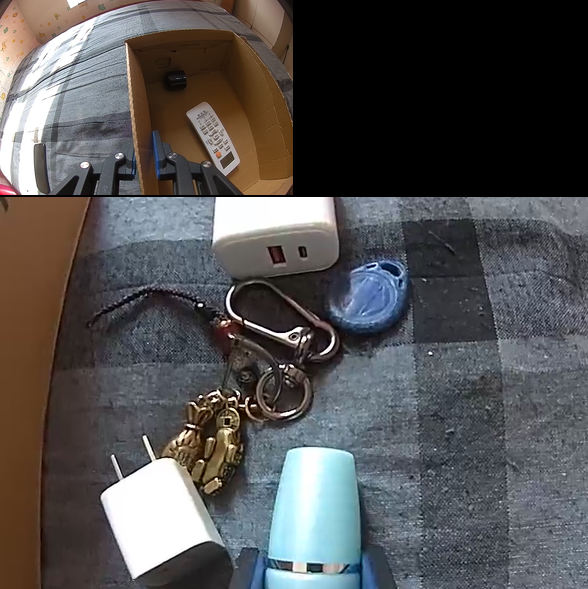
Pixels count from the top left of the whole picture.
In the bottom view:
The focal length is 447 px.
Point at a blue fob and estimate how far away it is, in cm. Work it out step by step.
Pixel: (366, 297)
Edge pixels: (327, 297), (409, 297)
Apparent span = 409 − 327 = 82 px
Actual span ≈ 2.8 cm
Depth = focal length × actual span / apparent span = 447 × 2.8 / 82 = 15.3 cm
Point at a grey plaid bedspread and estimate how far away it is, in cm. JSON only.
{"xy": [575, 378], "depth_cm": 12.9}
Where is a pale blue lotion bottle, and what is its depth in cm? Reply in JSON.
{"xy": [317, 493], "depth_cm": 11.6}
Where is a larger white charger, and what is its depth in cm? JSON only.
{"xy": [276, 208], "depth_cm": 13.3}
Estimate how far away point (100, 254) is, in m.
0.158
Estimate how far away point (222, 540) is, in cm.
13.6
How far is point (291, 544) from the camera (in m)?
0.112
